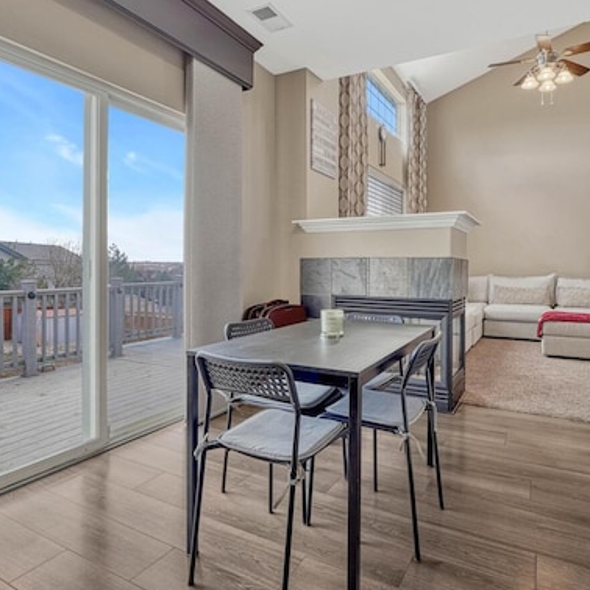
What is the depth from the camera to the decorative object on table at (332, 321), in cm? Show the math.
Edge pixels: (332, 308), (332, 338)
True size across the line of sight ≈ 14.3 cm
Apparent size = 338 - 308 = 30 px
Focal length ≈ 420 px
Distance from the camera = focal length * true size / apparent size = 420 * 14.3 / 30 = 200.2 cm
